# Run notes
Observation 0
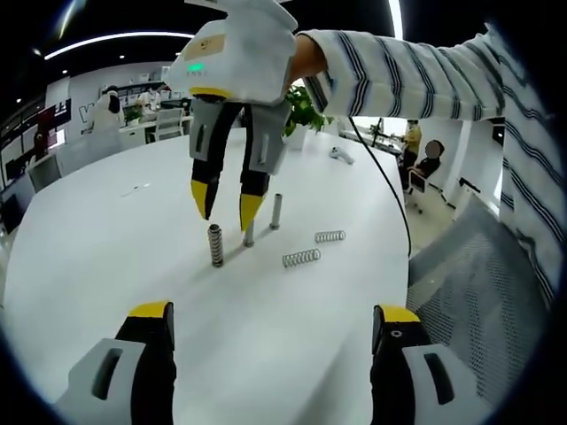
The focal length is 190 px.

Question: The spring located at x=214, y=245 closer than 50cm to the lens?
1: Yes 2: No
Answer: 1

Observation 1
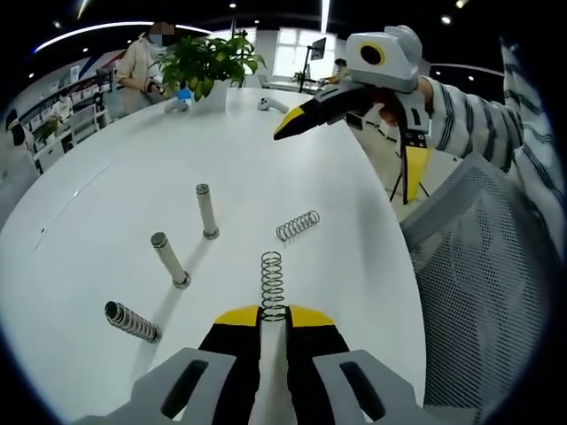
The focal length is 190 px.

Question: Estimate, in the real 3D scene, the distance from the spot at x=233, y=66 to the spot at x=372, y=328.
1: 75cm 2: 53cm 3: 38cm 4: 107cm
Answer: 1

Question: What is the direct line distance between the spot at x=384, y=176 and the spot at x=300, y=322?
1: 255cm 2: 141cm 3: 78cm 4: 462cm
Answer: 1

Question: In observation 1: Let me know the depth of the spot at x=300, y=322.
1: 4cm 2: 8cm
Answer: 2

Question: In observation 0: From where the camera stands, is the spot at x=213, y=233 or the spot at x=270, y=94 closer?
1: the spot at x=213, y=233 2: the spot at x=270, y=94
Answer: 2

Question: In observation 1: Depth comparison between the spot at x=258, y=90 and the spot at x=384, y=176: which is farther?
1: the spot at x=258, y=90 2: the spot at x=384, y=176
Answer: 2

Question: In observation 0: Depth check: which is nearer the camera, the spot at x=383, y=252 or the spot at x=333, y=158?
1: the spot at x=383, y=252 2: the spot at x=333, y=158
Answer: 1

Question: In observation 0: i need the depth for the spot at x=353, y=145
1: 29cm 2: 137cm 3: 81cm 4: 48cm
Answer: 2

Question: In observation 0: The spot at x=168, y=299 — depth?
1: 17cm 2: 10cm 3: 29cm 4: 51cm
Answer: 1

